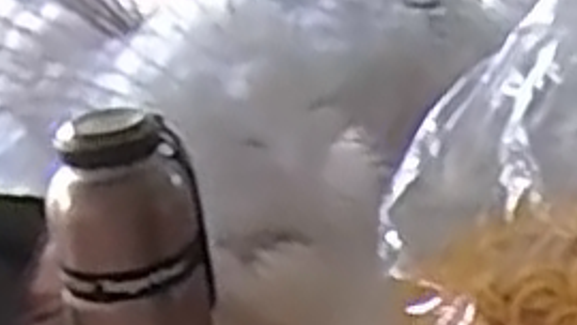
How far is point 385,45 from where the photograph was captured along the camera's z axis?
2.840ft

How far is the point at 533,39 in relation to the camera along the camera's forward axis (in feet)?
2.356

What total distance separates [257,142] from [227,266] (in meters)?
0.077

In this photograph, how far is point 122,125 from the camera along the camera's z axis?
0.709 metres

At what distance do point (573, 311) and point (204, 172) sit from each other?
25.2cm

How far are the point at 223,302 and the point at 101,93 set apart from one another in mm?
152

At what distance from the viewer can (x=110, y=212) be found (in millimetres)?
702

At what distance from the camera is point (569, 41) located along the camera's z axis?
0.719 meters

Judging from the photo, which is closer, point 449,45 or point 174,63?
point 174,63

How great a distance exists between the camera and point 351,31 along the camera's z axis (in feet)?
2.785

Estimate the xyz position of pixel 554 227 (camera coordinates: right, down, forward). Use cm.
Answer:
(13.7, 3.4, 67.6)

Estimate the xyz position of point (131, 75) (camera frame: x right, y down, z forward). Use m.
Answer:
(-0.095, -0.052, 0.819)

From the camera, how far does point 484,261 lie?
0.688m

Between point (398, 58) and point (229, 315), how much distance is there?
0.217 metres

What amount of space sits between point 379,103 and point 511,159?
20.8 centimetres

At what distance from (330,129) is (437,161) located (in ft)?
0.451

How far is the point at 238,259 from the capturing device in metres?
0.791

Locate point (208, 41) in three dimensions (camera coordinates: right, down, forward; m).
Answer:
(-0.047, -0.072, 0.796)

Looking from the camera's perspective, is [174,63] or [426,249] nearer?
[426,249]

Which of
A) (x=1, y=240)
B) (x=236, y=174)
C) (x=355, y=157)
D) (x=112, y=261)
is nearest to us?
(x=112, y=261)

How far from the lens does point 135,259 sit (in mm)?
719

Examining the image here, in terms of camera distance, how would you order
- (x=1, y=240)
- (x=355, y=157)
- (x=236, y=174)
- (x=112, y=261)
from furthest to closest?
(x=355, y=157) → (x=1, y=240) → (x=236, y=174) → (x=112, y=261)

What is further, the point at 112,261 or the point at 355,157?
the point at 355,157
